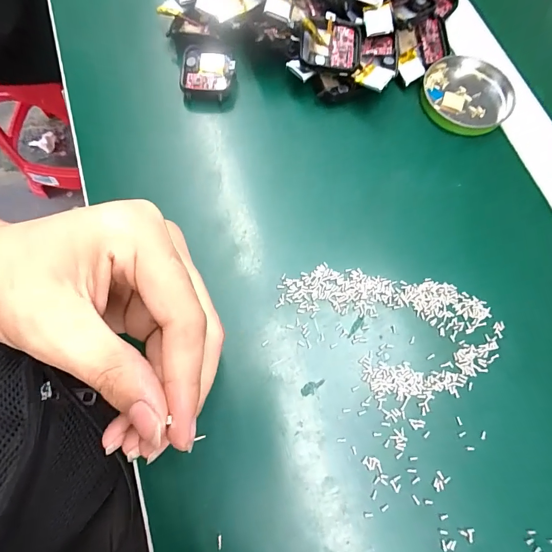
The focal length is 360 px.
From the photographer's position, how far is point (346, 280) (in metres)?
0.219

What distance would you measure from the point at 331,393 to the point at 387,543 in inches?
2.97

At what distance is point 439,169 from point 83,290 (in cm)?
23.8

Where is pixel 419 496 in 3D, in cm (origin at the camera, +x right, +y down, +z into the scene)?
(7.4, 11.4, 18.4)

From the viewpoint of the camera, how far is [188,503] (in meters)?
0.180

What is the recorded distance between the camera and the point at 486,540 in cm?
18.0

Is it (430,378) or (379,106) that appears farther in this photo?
(379,106)

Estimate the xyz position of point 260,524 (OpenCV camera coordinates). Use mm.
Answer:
(-8, 125, 179)

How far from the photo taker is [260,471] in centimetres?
18.7

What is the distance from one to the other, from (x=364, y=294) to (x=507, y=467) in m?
0.118

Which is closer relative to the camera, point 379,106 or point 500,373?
point 500,373

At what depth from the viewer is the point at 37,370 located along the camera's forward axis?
0.798 feet

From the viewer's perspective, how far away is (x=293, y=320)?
212mm

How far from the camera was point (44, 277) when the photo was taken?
12.6cm

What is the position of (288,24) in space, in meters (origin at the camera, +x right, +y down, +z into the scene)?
(0.008, -0.176, 0.249)

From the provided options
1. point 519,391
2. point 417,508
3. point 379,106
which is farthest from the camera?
point 379,106

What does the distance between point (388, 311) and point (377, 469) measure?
8.7cm

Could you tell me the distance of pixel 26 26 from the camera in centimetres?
48.3

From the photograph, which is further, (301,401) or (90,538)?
(90,538)

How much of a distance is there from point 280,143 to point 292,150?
0.036 feet

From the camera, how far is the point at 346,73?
0.248 meters

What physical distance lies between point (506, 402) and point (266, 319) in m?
0.144

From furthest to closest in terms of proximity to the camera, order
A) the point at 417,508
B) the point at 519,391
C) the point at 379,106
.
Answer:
the point at 379,106
the point at 519,391
the point at 417,508
